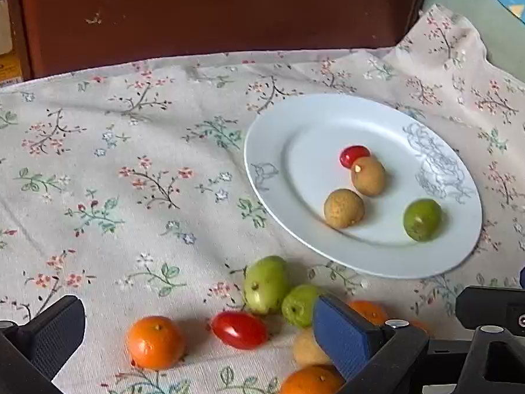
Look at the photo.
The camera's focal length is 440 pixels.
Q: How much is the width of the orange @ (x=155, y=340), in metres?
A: roughly 0.028 m
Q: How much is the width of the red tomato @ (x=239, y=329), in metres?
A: roughly 0.020 m
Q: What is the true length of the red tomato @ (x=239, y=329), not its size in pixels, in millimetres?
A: Best guess, 32 mm.
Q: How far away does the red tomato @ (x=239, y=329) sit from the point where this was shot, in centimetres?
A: Around 22.8 cm.
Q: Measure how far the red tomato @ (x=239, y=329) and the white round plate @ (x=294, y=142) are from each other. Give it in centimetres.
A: Just about 18.0 cm.
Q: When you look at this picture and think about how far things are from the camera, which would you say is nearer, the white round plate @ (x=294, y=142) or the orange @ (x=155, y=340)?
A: The orange is nearer the lens.
